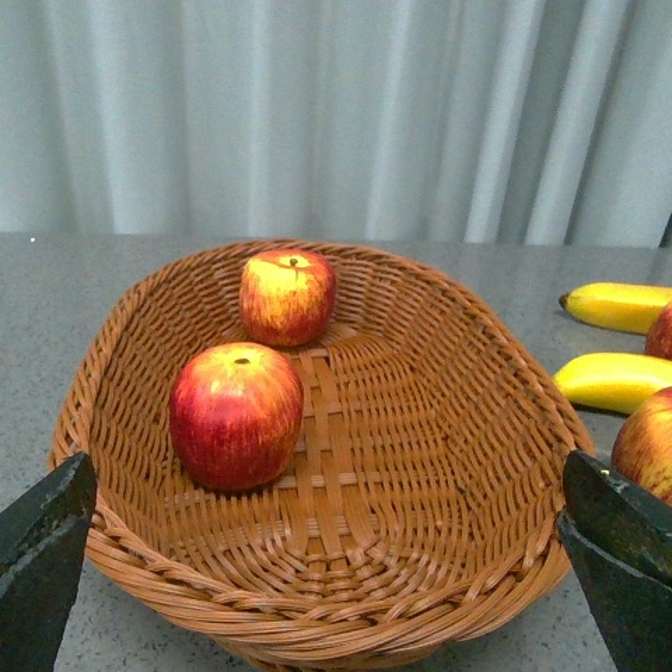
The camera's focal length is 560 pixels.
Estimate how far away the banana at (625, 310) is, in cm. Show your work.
True size ≈ 3.9 cm
Edge pixels: (624, 330), (628, 284)
Apparent size = sqrt((628 - 624)^2 + (330 - 284)^2) = 46 px
Distance = focal length * true size / apparent size = 560 * 3.9 / 46 = 47.5 cm
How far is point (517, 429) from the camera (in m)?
0.276
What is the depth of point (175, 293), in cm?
40.4
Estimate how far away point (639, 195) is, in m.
0.644
